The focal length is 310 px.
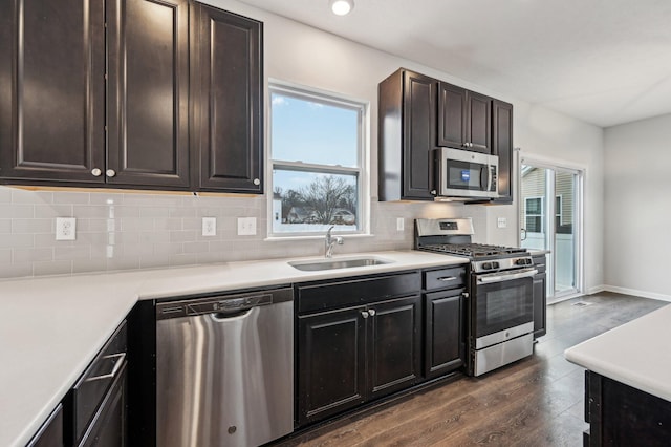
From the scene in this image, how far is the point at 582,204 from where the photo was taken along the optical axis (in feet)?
16.2

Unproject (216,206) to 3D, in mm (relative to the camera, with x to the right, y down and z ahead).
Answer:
(-838, -122, 2168)

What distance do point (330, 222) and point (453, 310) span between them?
122 cm

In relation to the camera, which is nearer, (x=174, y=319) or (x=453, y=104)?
(x=174, y=319)

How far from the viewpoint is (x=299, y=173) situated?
2596 millimetres

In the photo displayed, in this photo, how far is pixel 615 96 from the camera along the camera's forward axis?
3.95 metres

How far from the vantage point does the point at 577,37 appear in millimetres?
2662

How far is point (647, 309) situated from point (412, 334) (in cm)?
431

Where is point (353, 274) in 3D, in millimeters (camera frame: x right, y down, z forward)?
(116, 320, 1940)

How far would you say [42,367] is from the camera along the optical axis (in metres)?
0.74

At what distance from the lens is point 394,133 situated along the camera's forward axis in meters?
2.66

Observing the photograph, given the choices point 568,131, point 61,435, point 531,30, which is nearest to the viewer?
point 61,435

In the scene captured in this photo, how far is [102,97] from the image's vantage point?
1.54 metres

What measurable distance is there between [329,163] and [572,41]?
241 centimetres

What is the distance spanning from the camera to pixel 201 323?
150cm

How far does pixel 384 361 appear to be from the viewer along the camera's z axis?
209cm

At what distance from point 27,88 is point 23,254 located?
0.88 metres

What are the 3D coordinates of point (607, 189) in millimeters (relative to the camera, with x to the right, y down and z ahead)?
(4653, -583, 5266)

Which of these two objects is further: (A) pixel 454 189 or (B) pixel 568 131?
(B) pixel 568 131

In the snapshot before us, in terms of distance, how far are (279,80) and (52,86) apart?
1.39 m

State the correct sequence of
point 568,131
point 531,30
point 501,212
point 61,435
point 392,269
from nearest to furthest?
point 61,435 → point 392,269 → point 531,30 → point 501,212 → point 568,131

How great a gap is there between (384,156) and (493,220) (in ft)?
5.98

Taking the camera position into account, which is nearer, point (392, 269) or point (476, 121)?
point (392, 269)
